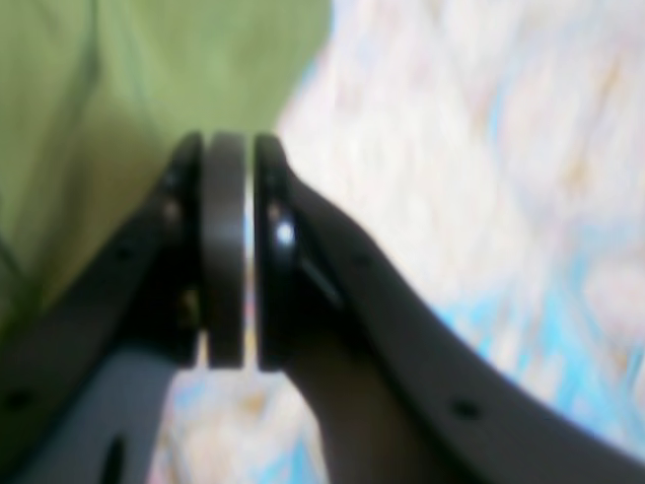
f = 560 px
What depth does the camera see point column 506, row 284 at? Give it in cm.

24.5

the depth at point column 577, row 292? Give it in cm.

24.5

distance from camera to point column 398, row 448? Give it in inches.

2.6

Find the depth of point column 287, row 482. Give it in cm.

23.6

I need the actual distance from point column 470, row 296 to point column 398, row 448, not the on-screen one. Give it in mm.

186

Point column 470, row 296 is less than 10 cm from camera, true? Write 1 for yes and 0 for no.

0

